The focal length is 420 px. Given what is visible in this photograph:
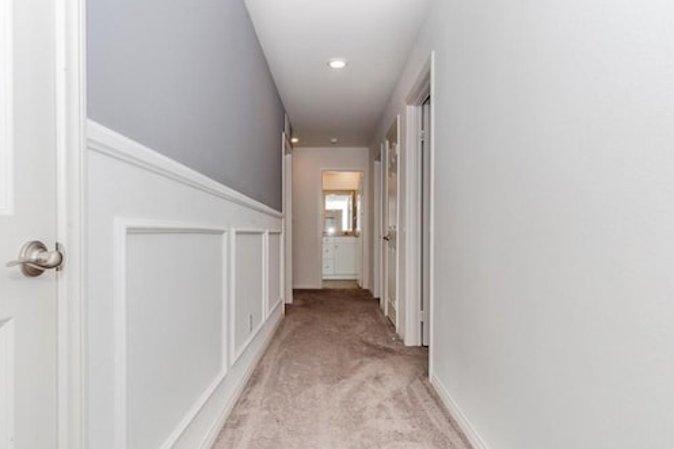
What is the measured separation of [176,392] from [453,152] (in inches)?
60.0

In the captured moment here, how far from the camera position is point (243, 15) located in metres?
2.37

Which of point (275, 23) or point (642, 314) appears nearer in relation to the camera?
point (642, 314)

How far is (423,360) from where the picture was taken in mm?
2861

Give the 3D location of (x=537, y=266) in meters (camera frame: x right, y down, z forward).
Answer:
(0.56, 0.12, 1.17)

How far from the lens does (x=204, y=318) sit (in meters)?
1.58

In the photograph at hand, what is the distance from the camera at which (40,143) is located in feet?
2.47

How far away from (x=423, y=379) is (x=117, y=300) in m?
1.96

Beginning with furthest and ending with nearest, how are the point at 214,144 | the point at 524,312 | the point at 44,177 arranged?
the point at 214,144 > the point at 524,312 > the point at 44,177

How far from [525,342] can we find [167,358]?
1.07 m

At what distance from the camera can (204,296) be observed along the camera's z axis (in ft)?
5.22

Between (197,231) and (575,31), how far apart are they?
1.27 m

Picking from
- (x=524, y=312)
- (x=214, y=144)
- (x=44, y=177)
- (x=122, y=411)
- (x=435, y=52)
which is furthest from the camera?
(x=435, y=52)

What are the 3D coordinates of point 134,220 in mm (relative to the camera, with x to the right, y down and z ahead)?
(-509, -10, 1043)

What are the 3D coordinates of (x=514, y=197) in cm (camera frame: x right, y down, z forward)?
(56, -8, 132)

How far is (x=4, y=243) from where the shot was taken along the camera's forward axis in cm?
67

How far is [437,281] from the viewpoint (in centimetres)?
227

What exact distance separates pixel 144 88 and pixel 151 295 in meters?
0.55

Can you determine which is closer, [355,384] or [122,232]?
[122,232]

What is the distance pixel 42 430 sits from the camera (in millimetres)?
753

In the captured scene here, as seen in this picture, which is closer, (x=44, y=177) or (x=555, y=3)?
(x=44, y=177)

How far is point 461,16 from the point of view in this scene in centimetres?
186

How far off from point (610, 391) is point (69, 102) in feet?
4.03
